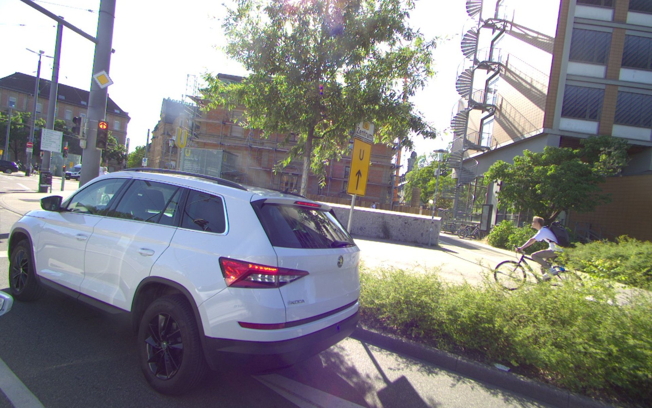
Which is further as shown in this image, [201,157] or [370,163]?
[201,157]

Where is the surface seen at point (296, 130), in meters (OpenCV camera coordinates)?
(-0.47, -1.21, 5.09)

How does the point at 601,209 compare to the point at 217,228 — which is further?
the point at 601,209

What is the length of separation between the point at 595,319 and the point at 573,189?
1716 cm

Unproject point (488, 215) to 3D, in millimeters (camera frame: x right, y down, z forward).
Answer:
(11158, 155, 23160)

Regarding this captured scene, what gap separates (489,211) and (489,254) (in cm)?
806

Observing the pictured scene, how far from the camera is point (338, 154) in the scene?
271 inches

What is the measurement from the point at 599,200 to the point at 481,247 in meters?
6.16

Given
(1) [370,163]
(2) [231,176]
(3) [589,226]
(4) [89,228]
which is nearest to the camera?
(4) [89,228]

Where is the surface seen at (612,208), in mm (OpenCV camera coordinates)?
(17651, -299, 20726)

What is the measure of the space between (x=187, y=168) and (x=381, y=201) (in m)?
18.4

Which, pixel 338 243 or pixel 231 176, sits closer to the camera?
pixel 338 243

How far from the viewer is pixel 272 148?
3262 centimetres

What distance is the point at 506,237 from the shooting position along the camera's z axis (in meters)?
20.0

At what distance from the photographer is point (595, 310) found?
148 inches

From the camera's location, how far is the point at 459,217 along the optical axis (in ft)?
97.8

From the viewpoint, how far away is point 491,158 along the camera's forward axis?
97.9ft

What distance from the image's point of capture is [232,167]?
27.3 m

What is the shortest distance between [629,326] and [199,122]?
36.3m

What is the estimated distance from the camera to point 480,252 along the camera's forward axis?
1689 cm

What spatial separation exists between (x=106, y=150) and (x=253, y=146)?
22.8 m

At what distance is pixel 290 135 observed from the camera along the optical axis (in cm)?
622

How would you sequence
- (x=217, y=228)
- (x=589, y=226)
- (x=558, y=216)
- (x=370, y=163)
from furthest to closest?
(x=589, y=226) > (x=558, y=216) > (x=370, y=163) > (x=217, y=228)
